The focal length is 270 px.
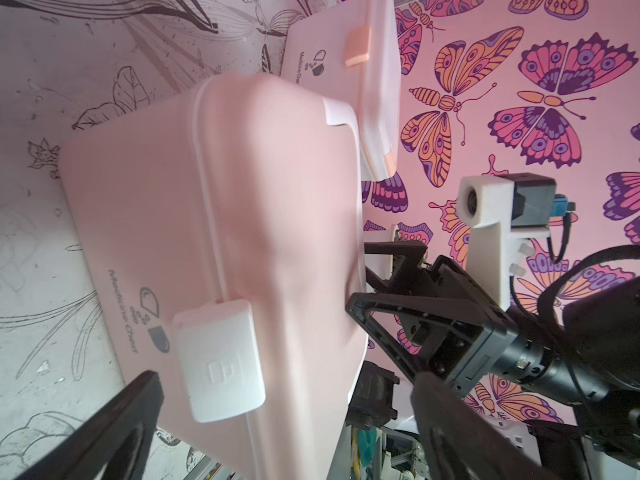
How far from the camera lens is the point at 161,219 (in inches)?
4.41

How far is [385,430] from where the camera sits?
0.438 m

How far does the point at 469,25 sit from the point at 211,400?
799 millimetres

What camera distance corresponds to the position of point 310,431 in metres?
0.134

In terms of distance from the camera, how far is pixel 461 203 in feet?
0.728

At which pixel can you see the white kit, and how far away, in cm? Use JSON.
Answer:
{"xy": [317, 37], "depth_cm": 38.0}

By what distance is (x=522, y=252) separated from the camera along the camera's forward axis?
0.207m

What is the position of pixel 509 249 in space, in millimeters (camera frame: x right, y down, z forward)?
(129, 6, 202)

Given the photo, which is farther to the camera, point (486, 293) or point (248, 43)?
point (248, 43)

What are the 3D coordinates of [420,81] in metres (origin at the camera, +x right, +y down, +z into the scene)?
(0.232, -0.351, 0.662)

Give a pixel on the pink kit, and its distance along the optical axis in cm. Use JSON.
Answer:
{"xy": [209, 216], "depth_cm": 9.8}

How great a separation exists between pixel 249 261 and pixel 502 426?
56.8 centimetres

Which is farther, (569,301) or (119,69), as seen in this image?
(569,301)

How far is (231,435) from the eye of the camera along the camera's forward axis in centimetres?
13.4

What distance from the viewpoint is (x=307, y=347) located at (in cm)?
12.9

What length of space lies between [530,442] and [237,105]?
0.557 metres

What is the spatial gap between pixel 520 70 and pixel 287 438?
75.7 cm

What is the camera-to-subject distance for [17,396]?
134mm

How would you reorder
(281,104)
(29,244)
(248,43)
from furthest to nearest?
(248,43) → (29,244) → (281,104)
